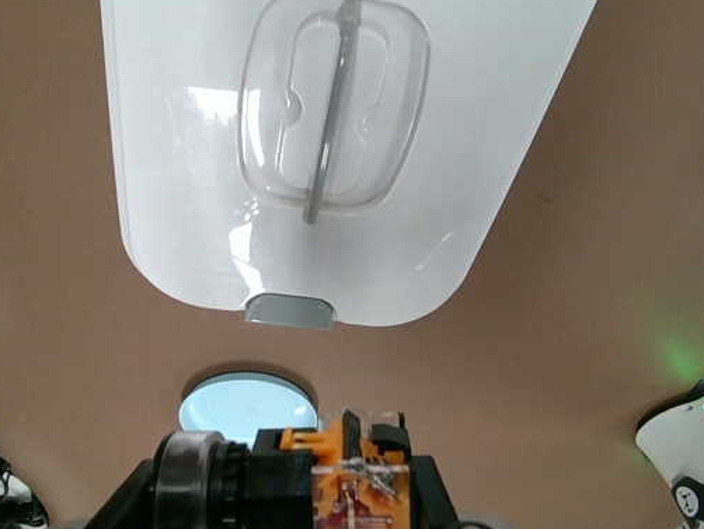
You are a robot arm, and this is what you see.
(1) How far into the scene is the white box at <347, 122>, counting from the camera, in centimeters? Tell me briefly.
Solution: From where the picture was taken, the white box at <347, 122> is about 30.4 cm away.
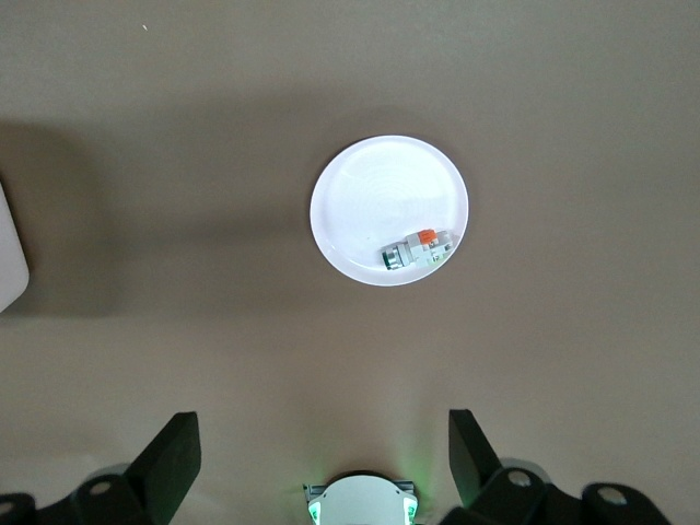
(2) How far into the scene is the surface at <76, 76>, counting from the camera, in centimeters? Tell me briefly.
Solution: From where the picture was taken, the surface at <76, 76> is about 44.5 cm away.
